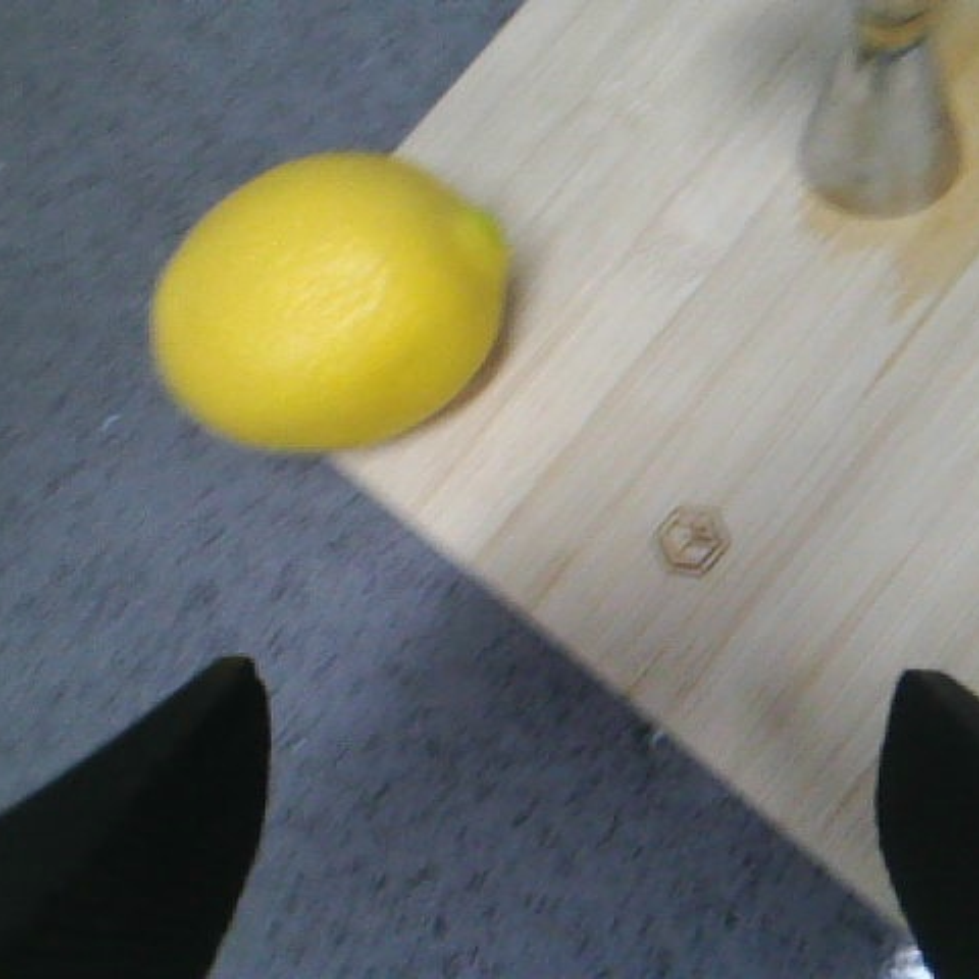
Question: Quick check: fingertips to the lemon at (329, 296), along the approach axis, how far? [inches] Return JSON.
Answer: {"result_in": 4.3}

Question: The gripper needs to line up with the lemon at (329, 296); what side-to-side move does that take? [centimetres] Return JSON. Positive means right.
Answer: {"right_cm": -5.1}

